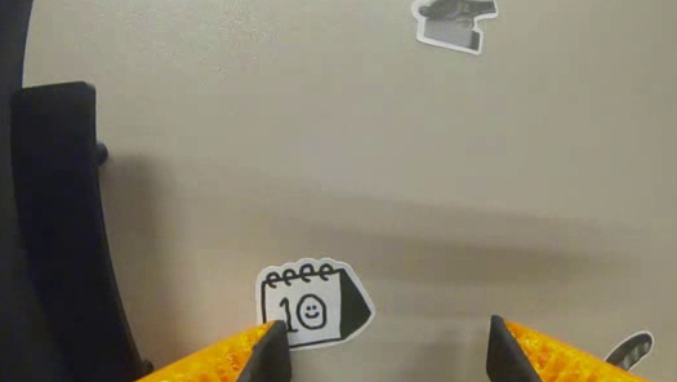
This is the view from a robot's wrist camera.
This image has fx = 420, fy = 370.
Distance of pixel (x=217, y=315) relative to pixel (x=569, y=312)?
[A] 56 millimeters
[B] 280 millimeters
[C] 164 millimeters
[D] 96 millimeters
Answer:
C
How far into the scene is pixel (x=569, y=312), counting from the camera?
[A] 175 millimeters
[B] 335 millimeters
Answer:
A
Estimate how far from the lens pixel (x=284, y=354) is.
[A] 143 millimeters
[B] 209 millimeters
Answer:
A
